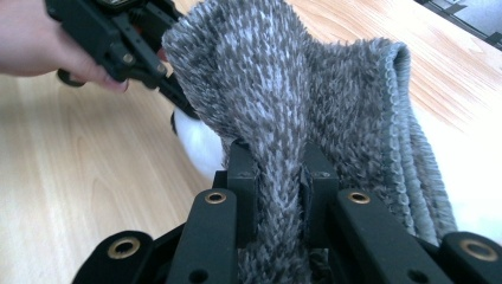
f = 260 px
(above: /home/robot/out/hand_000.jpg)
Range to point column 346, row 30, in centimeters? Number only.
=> 34.2
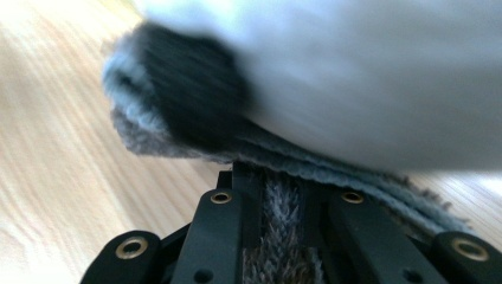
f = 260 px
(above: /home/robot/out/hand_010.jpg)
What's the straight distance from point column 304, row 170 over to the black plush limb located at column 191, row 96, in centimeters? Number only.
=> 4.0
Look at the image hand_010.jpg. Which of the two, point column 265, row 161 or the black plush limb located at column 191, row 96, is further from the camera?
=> point column 265, row 161
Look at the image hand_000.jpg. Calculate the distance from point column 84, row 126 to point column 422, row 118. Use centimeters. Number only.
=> 36.7
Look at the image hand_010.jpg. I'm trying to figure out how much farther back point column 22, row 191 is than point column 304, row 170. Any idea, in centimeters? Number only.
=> 5.5
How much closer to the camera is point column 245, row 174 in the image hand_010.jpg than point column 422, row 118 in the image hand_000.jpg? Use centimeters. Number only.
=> 19.1
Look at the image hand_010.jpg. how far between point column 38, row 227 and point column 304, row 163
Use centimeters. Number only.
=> 13.2
